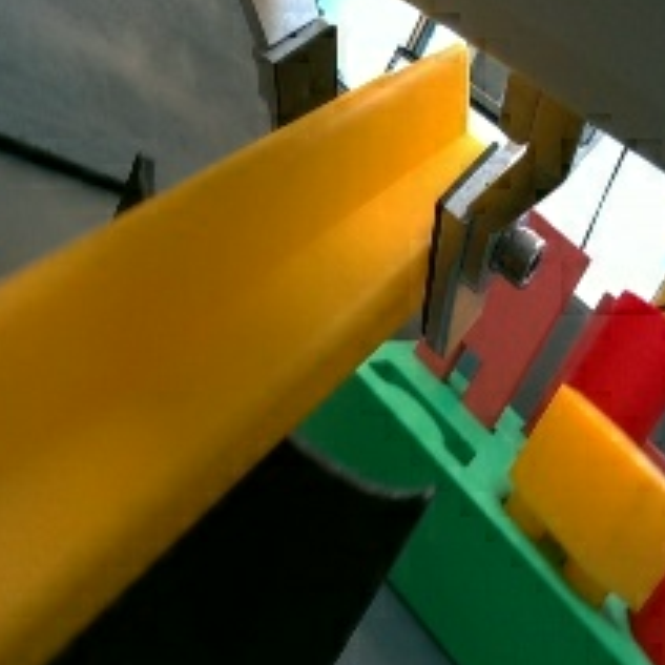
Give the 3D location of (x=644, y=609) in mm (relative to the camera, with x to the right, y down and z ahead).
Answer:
(139, 93, 211)

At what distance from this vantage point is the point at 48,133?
30.9cm

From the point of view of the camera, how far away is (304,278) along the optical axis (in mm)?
109

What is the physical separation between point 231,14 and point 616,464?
0.472 meters

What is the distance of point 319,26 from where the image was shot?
0.133 meters

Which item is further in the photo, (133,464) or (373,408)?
(373,408)

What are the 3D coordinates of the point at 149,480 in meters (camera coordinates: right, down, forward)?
(-0.033, 0.020, 0.090)

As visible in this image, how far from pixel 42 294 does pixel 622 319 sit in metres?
0.284

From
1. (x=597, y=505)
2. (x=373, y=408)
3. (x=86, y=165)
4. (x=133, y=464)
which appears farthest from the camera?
(x=86, y=165)

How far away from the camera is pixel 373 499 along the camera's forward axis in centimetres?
11.4

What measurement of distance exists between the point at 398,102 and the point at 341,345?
0.049 meters

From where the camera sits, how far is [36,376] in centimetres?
8.7

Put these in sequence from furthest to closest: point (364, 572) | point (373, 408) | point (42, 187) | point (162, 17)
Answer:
point (162, 17)
point (42, 187)
point (373, 408)
point (364, 572)

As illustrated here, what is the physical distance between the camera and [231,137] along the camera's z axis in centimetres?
47.3

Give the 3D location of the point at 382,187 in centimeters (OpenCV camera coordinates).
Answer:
(1.3, -2.7, 12.2)

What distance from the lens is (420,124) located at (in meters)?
0.126

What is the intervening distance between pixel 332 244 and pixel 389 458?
128 millimetres

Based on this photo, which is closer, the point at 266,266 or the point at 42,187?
the point at 266,266

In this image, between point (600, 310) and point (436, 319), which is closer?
point (436, 319)

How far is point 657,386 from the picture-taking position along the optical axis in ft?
0.851

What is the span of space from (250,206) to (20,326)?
0.148ft

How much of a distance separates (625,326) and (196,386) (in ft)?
0.842

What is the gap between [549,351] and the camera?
496mm
